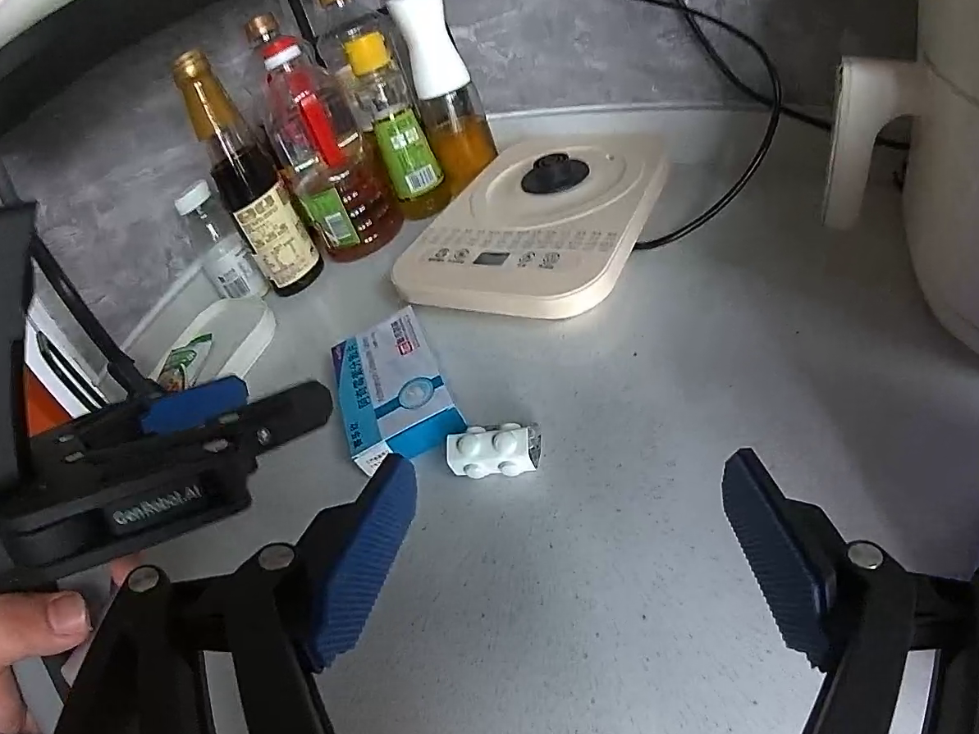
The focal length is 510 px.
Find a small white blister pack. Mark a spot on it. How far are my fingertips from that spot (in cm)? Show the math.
Where the fingertips would meet: pixel (570, 461), depth: about 12.9 cm
Small white blister pack: pixel (495, 451), depth: about 22.7 cm
Ahead = object depth - fingertip depth = 22.7 - 12.9 = 9.8 cm
Right of the fingertips: about -3.4 cm
Down from the fingertips: about 2.3 cm
Total distance = sqrt(ahead^2 + right^2 + down^2) = sqrt(9.8^2 + (-3.4)^2 + 2.3^2) = 10.6 cm
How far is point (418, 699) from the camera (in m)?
0.163
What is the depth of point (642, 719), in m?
0.144
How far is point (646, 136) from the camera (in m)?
0.420
